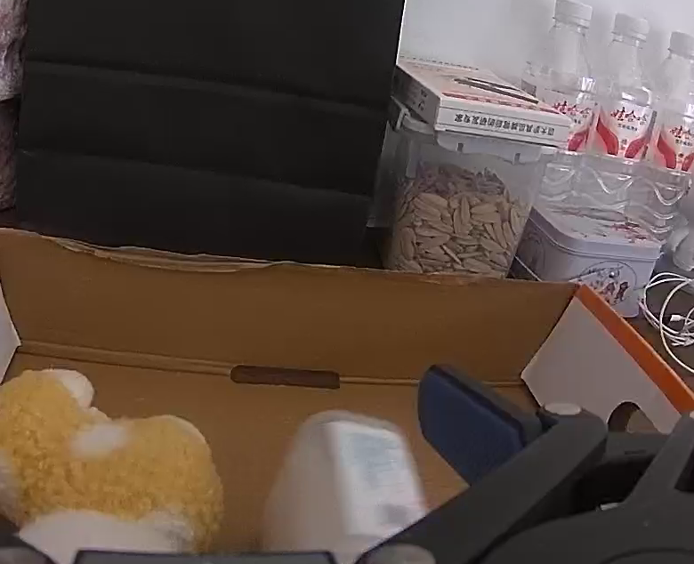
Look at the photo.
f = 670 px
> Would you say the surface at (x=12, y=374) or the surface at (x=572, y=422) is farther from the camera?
The surface at (x=12, y=374).
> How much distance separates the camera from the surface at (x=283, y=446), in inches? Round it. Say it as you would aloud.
Twelve inches.
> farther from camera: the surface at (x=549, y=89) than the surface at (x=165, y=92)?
Yes.
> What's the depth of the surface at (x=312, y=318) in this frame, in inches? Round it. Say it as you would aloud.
Fourteen inches.
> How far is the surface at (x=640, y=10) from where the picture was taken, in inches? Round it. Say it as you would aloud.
Twenty-one inches.
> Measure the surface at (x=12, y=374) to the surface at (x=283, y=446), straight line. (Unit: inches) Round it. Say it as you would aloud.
Six inches.
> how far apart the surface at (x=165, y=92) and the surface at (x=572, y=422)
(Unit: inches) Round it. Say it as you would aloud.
Fifteen inches.
